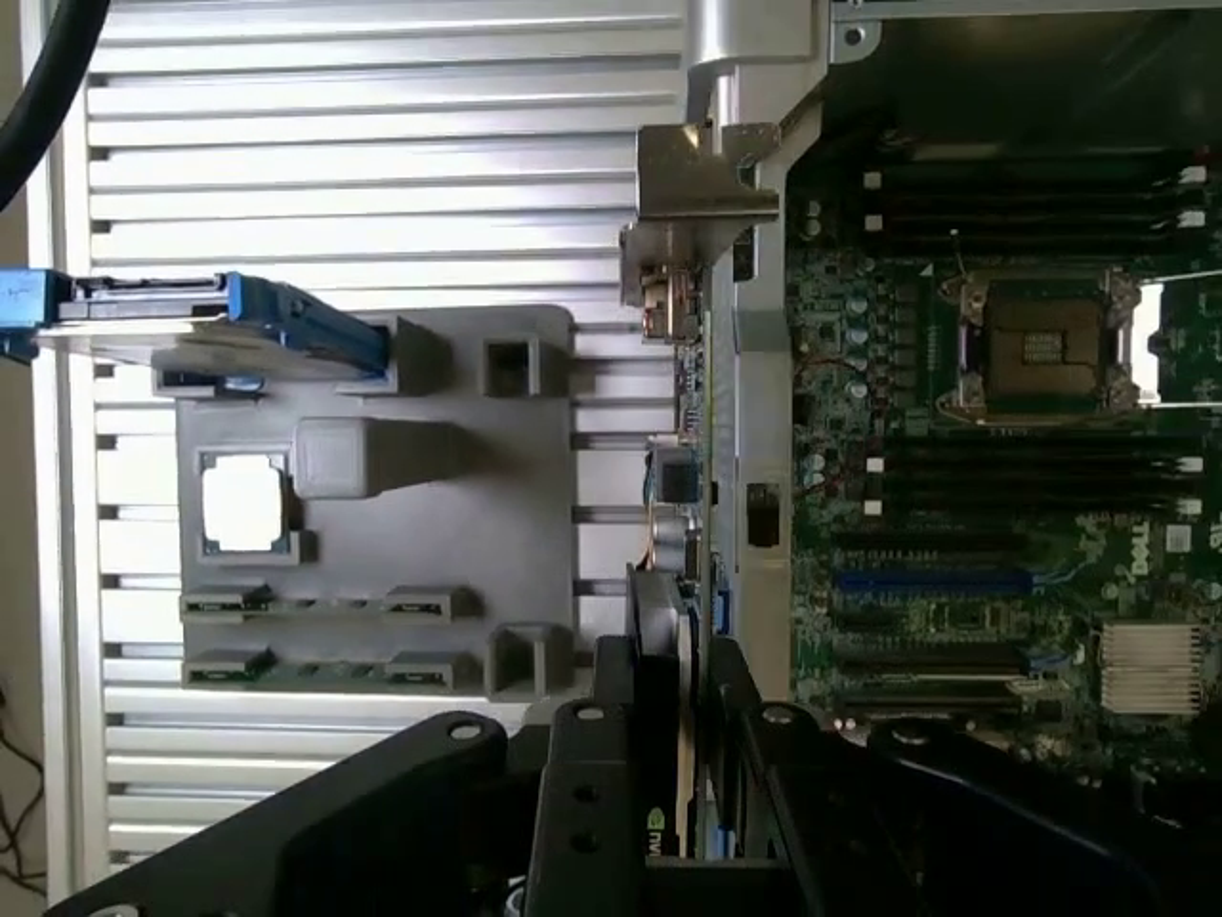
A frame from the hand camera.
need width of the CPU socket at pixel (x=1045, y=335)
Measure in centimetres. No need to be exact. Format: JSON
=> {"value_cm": 8}
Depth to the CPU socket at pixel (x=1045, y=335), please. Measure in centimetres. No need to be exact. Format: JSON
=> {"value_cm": 37}
